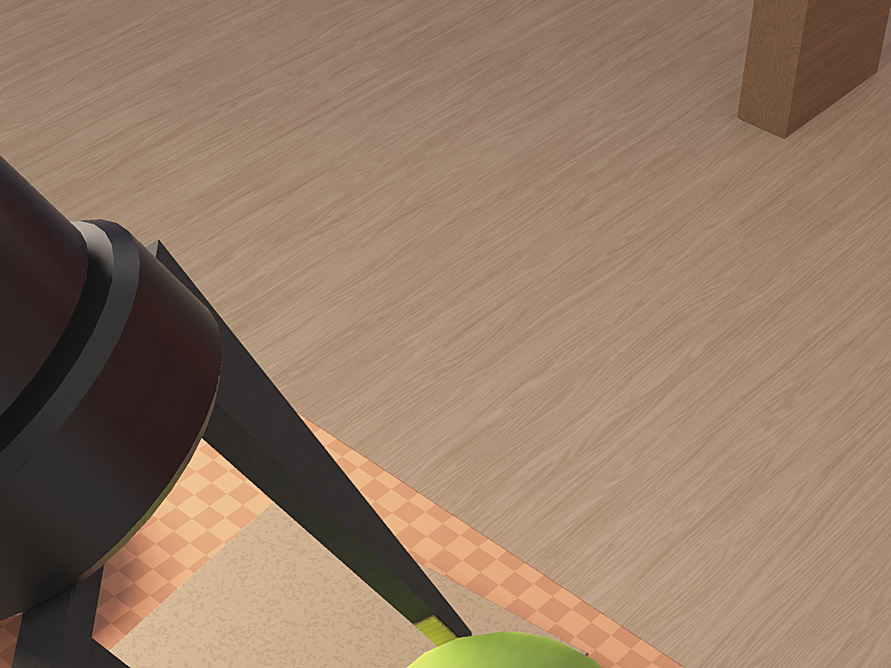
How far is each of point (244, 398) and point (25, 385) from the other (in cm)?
9.5

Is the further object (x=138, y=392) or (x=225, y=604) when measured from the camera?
(x=225, y=604)

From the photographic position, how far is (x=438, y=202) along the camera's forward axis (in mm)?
2706

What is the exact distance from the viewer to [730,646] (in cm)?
200.4

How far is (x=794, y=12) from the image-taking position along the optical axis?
8.915ft

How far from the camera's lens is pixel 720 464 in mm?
2245

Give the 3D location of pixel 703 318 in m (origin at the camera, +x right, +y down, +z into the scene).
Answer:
(0.383, -0.023, 2.484)

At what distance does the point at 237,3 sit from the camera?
3.206 metres

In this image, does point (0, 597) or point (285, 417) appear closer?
point (0, 597)

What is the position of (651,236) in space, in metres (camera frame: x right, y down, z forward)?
(0.325, -0.155, 2.642)

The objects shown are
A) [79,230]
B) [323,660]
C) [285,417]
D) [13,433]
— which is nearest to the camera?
[13,433]

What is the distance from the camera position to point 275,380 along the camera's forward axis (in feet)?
7.759

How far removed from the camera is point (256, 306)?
2493mm

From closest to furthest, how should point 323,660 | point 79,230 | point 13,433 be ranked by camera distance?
point 13,433 < point 79,230 < point 323,660

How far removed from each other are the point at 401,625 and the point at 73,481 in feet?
1.873

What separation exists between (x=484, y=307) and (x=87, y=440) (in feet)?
7.370

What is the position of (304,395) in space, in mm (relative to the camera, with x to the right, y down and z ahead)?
(-198, 86, 2342)

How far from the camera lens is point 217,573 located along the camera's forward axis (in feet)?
2.746

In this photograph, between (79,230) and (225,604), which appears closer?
(79,230)

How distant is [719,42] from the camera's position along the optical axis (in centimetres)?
311.4

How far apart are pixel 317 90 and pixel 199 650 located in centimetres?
224.7

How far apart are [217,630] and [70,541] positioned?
56.3 cm

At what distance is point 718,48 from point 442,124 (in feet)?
1.897
